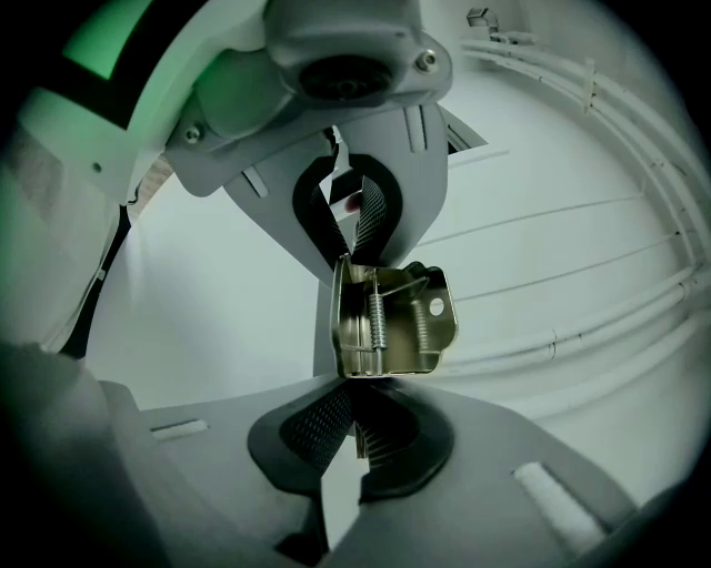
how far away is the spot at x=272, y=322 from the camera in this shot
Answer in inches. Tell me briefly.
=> 19.1 inches.
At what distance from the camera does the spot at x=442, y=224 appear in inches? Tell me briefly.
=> Roughly 29.6 inches from the viewpoint.
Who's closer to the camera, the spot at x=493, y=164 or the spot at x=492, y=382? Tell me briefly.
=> Closer: the spot at x=492, y=382
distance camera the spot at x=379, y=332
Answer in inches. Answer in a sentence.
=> The camera is 3.7 inches from the spot at x=379, y=332.
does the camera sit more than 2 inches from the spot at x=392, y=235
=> yes
